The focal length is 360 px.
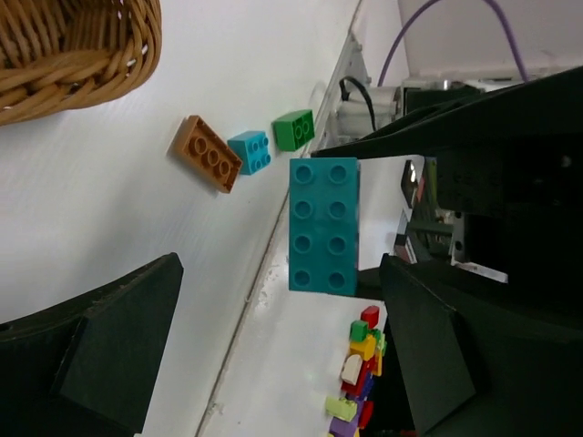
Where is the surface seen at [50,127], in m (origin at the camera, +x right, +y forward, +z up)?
(-0.128, 0.185, 0.048)

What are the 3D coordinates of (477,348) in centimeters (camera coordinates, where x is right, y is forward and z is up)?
(3.7, 7.2, -2.6)

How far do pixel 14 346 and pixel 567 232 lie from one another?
0.594 feet

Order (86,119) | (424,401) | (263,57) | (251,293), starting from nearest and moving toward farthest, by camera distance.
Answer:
1. (424,401)
2. (86,119)
3. (263,57)
4. (251,293)

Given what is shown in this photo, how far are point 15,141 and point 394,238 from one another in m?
0.790

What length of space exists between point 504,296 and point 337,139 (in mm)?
345

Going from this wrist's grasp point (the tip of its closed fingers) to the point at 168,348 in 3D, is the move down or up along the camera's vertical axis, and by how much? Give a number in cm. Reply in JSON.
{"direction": "down", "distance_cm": 8.3}

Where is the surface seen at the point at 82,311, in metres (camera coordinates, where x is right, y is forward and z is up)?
(-0.052, 0.087, -0.023)

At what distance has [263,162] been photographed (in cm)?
32.3

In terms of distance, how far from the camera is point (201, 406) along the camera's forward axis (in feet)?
1.061

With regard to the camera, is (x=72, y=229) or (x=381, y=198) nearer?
(x=72, y=229)

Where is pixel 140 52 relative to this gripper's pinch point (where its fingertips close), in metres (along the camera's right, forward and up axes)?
(-0.061, 0.007, 0.092)

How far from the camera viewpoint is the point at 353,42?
49.0 centimetres

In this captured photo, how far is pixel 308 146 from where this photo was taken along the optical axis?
0.422 metres

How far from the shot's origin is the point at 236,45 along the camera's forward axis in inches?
11.76

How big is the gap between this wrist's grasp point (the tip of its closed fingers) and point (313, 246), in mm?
23

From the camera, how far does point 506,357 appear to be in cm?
6.2

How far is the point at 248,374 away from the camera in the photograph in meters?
0.377

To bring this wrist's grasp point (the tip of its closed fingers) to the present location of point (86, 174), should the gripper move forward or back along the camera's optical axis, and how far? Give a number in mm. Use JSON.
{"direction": "forward", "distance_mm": 56}

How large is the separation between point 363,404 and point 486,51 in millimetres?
722

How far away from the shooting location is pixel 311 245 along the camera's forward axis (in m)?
0.164

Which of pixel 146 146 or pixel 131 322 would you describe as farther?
pixel 146 146

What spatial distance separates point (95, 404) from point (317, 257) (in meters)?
0.103

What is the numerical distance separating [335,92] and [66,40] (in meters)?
0.339

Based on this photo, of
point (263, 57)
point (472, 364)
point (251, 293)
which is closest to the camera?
point (472, 364)

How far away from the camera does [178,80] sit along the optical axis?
0.252 meters

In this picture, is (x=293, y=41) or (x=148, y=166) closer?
(x=148, y=166)
